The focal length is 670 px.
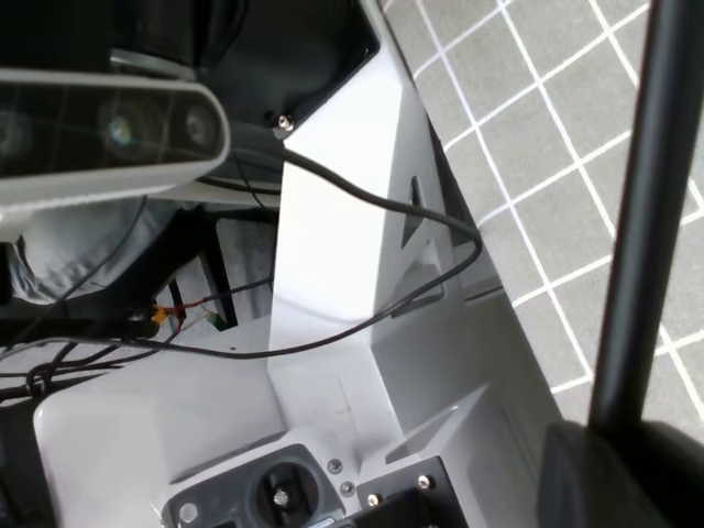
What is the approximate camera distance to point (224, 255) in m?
1.531

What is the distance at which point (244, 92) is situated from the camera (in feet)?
1.243

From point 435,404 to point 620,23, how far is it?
0.313 m

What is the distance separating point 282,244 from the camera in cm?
48.1

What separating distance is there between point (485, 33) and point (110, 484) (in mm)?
412

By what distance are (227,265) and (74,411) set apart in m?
1.009

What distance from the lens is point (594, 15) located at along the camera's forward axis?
1.011 feet

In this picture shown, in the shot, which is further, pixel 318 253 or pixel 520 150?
pixel 318 253

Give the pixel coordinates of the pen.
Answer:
(644, 220)

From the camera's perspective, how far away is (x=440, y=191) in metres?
0.449

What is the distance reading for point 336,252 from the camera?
458 millimetres

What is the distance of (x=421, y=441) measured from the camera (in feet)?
1.462

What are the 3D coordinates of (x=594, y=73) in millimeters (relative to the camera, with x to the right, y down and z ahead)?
(116, -97, 309)

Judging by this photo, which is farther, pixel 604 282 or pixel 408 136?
pixel 408 136

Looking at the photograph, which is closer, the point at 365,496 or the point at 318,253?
the point at 365,496

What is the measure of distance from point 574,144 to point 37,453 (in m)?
0.447

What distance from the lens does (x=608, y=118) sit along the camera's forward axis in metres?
0.306

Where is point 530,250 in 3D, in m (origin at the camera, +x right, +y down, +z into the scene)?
(0.094, -0.017, 0.332)
